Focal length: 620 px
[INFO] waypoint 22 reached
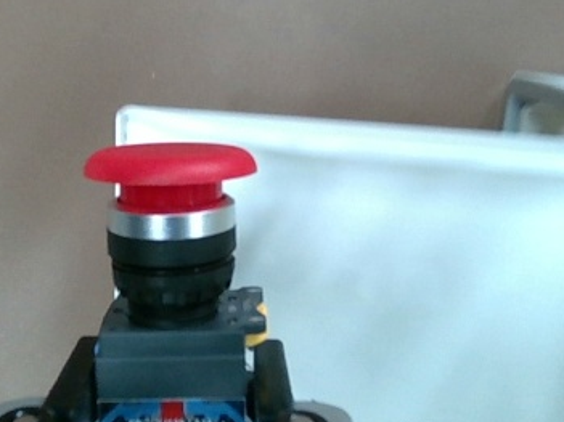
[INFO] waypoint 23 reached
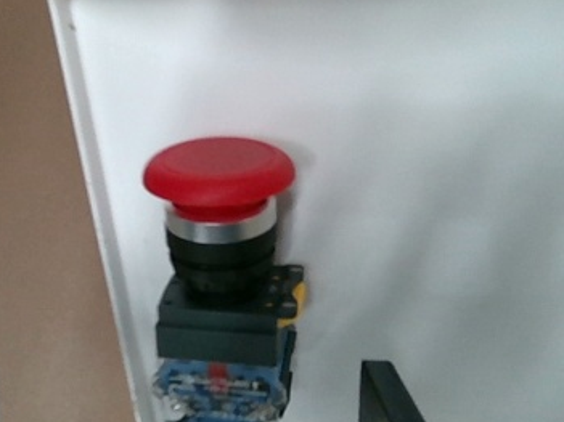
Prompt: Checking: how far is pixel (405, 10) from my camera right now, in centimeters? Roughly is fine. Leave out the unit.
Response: 17

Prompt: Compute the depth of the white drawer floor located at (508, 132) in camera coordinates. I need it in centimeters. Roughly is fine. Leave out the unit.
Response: 18

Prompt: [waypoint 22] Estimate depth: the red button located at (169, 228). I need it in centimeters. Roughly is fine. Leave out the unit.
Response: 13

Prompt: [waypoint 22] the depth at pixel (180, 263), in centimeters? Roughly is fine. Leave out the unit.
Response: 13

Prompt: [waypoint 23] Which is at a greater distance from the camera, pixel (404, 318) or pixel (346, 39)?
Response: pixel (404, 318)

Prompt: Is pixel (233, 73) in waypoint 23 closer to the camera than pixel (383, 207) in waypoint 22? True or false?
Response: true

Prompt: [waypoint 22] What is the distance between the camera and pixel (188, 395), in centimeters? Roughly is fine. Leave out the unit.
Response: 14

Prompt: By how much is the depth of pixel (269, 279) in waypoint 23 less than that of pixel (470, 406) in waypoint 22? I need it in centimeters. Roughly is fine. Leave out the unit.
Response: 12

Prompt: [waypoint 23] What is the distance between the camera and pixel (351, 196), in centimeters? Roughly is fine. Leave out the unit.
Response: 20

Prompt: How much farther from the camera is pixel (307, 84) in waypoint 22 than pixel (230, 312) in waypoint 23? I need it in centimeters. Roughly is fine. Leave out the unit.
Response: 21

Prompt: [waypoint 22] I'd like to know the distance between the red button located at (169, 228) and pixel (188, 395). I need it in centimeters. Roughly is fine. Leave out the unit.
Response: 4

